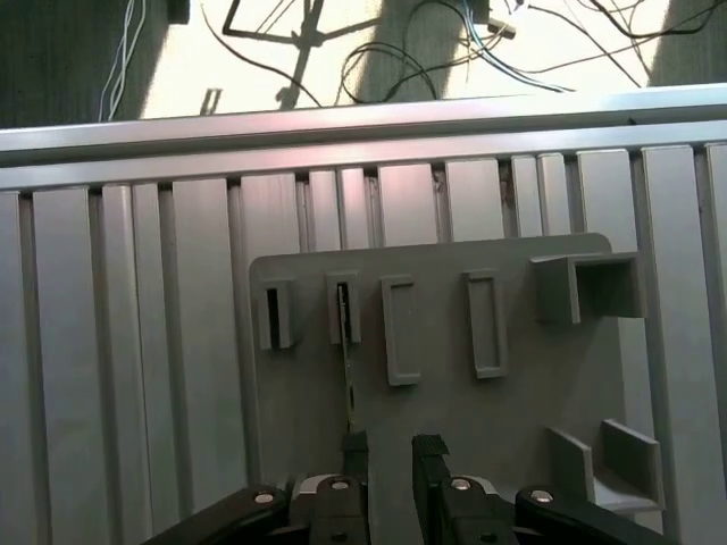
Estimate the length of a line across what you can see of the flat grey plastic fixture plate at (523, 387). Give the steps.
Physical span: about 20.7 cm
Edges: (254, 406), (621, 378)
Apparent span = sqrt((621 - 254)^2 + (406 - 378)^2) = 368 px
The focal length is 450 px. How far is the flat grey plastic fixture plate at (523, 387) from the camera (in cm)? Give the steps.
Distance = focal length * physical span / apparent span = 450 * 20.7 / 368 = 25.3 cm
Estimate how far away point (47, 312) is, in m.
0.254
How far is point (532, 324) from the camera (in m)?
0.252
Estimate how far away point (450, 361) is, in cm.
25.0
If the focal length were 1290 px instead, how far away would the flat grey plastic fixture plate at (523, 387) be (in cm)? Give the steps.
Distance = focal length * physical span / apparent span = 1290 * 20.7 / 368 = 72.6 cm
